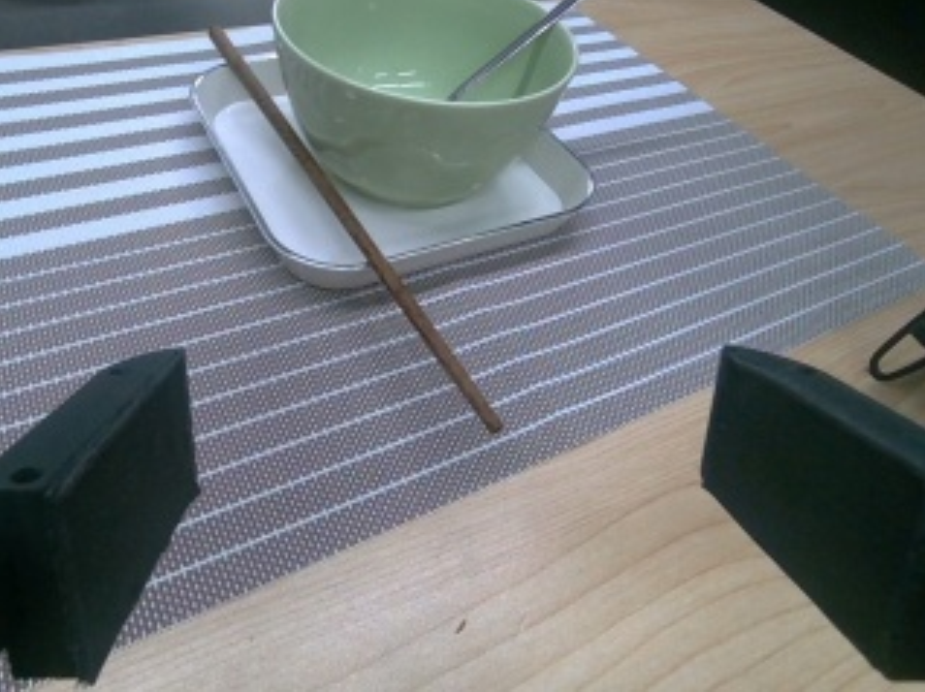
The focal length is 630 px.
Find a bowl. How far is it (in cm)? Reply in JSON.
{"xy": [379, 50], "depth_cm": 29.4}
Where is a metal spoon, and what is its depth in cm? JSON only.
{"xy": [525, 39], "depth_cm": 26.8}
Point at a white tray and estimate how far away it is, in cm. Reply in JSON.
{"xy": [536, 193], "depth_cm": 29.5}
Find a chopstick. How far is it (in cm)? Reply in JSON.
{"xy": [324, 184], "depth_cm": 24.5}
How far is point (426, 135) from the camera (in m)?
0.225
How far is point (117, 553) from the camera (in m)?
0.067
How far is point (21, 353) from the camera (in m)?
0.209
